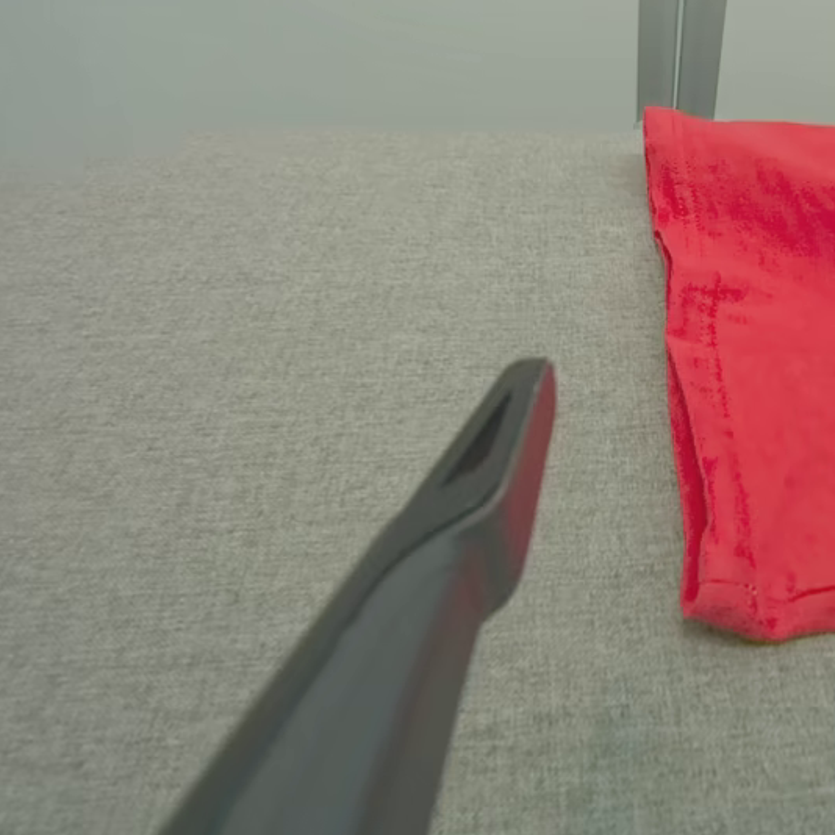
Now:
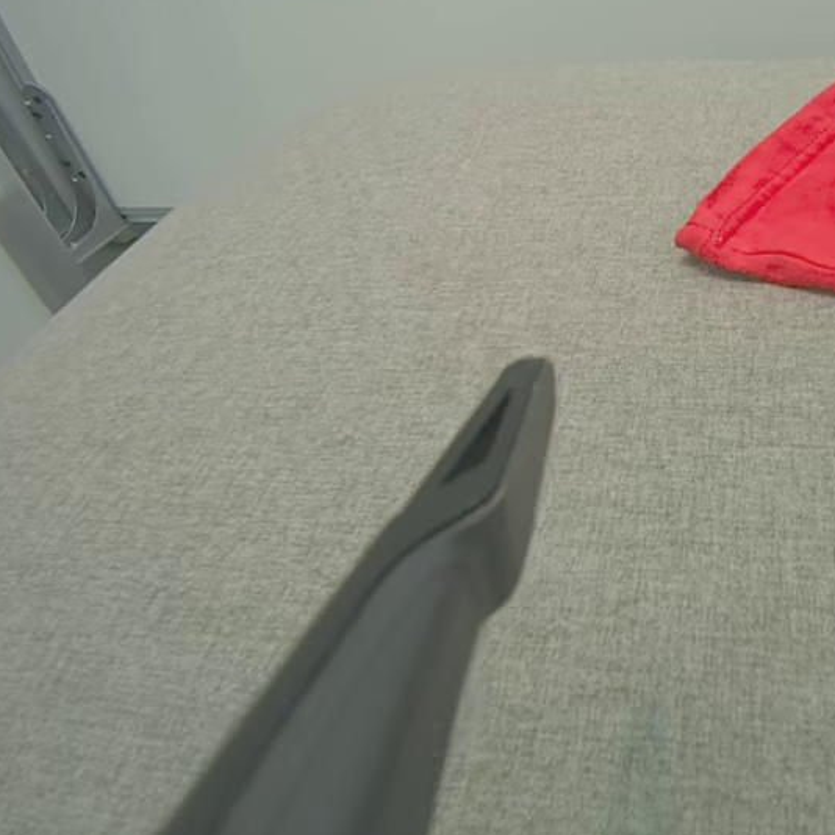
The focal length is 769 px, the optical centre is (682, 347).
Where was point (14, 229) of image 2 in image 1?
out of view
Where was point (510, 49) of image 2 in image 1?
[156, 92]
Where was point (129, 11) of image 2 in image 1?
out of view
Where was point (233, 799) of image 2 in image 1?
on the gripper
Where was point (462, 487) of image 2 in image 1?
on the gripper
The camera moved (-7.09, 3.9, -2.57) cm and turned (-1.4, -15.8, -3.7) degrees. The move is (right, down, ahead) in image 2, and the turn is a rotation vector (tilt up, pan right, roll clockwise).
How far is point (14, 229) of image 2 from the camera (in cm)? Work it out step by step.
Match in image 1: out of view, so can't triangulate
Estimated depth ≈ 63.6 cm
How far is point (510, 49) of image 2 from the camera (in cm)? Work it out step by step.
Match in image 1: (156, 92)
Lens distortion: too large to triangulate
Estimated depth ≈ 74.5 cm
